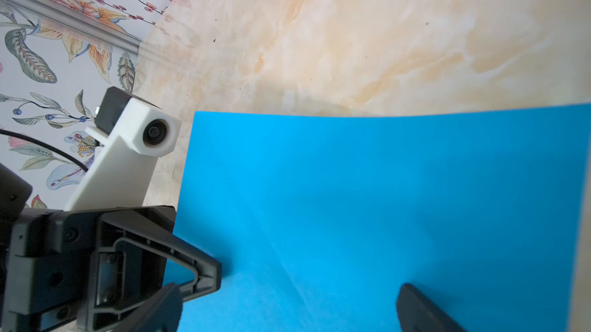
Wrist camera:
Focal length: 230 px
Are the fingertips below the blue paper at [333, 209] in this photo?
yep
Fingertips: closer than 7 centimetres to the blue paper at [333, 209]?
yep
